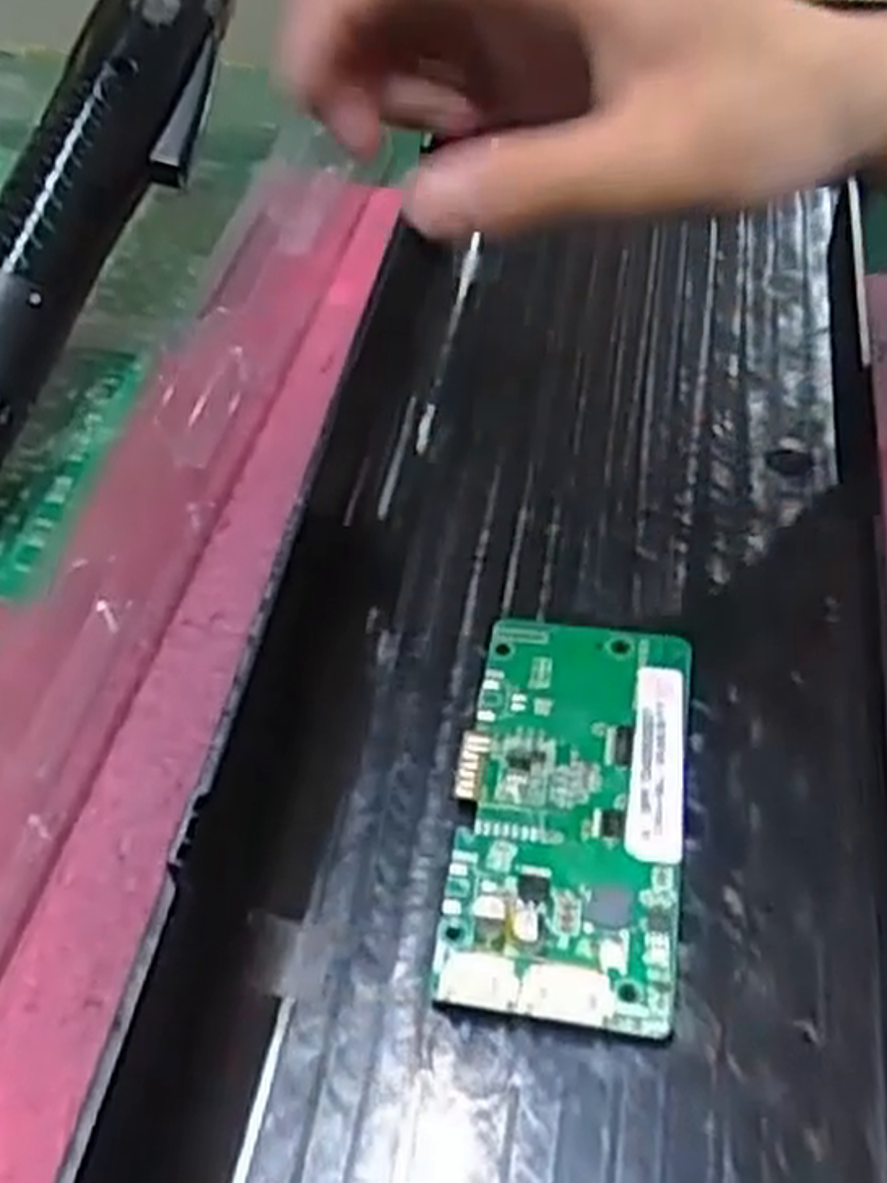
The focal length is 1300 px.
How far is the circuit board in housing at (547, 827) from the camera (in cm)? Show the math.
Edges: (594, 627), (555, 1024)
Real size ≈ 8.8 cm
Size in the image = √((594 - 555)² + (1024 - 627)²) = 399 px
Depth = focal length × real size / size in the image = 1300 × 8.8 / 399 = 28.7 cm
